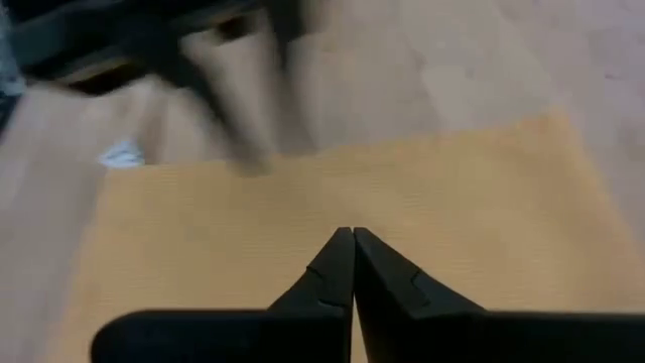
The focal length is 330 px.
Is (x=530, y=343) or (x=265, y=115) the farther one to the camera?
(x=265, y=115)

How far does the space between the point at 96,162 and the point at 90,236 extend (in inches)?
2.93

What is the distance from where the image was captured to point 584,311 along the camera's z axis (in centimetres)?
17.9

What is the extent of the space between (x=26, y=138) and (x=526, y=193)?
445 millimetres

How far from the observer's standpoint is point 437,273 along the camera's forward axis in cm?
19.5

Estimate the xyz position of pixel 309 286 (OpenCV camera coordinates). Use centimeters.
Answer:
(-0.3, 2.1, 6.5)

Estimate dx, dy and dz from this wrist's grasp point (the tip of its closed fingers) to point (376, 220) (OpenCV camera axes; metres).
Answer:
(0.025, 0.006, 0.108)

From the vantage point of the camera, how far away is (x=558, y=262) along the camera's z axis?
0.612 feet

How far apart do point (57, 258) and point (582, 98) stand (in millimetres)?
411

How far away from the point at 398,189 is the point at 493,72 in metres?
0.134

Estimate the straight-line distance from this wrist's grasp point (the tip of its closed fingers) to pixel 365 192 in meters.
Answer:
0.122

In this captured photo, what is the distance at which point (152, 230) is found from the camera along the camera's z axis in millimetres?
243

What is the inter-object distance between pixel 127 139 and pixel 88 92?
0.393 ft

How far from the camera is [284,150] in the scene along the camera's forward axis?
10.22 inches

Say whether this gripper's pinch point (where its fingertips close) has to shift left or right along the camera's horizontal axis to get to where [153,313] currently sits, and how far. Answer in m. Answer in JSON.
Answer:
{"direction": "left", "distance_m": 0.029}

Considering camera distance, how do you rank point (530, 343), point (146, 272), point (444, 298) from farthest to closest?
point (146, 272) > point (444, 298) > point (530, 343)

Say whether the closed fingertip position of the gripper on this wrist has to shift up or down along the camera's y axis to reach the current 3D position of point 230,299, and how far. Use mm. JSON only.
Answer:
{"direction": "down", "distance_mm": 55}

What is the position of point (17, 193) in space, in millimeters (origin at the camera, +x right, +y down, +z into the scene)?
(-271, 8, 287)

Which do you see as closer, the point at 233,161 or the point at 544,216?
the point at 544,216

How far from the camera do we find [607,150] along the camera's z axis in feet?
0.706

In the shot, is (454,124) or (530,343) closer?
(530,343)

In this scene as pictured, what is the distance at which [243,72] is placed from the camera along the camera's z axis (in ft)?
1.039

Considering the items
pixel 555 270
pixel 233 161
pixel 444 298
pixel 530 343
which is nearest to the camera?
pixel 530 343

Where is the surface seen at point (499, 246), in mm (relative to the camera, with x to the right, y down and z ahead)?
(107, 38, 197)

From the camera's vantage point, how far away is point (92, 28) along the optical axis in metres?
0.140

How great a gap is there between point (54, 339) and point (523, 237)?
308mm

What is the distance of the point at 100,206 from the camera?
0.864 feet
